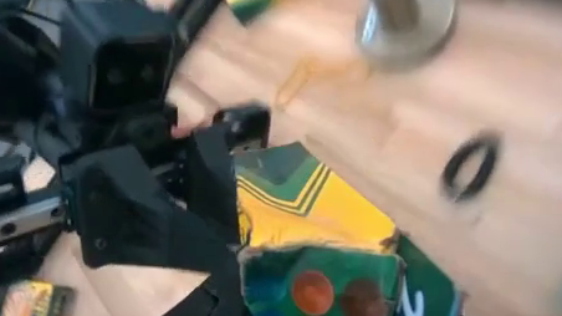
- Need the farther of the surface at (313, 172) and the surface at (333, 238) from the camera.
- Probably the surface at (313, 172).
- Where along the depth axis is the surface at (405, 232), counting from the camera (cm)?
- 35.2 cm or so.
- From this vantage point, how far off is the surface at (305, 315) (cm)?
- I'd estimate 7.0 cm.
